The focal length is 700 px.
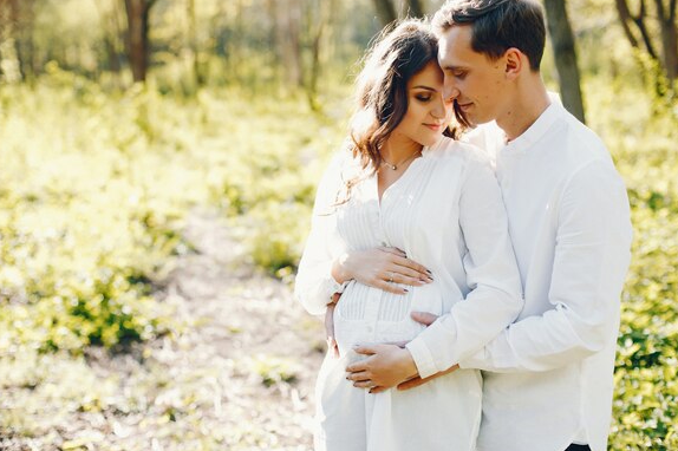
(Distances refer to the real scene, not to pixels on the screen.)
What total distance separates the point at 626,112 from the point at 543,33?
1280cm

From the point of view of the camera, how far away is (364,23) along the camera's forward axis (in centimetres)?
5620

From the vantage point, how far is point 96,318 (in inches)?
216

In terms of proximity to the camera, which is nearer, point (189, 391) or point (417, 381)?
point (417, 381)

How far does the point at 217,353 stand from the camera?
536 centimetres

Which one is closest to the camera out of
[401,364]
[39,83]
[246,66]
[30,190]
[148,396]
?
[401,364]

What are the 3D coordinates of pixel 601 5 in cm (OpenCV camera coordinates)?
(610, -511, 1623)

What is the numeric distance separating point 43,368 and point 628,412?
12.0ft

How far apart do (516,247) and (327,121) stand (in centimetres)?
1508

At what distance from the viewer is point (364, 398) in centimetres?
219

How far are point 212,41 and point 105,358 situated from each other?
66.7 feet

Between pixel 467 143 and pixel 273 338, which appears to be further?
pixel 273 338

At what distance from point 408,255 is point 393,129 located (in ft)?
1.33

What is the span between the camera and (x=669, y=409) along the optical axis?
10.9 ft

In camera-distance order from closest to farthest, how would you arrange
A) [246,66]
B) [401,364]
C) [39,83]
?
1. [401,364]
2. [39,83]
3. [246,66]

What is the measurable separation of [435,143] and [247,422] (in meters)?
2.71

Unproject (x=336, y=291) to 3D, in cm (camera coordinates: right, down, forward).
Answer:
(-1, 23, 243)

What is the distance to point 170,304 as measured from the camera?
616 cm

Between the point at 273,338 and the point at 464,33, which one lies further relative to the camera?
the point at 273,338

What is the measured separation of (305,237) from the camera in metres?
7.25

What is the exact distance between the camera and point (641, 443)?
3156 mm

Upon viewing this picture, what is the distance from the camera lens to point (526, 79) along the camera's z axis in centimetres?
214

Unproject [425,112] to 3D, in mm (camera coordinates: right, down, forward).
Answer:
(278, -361, 2234)
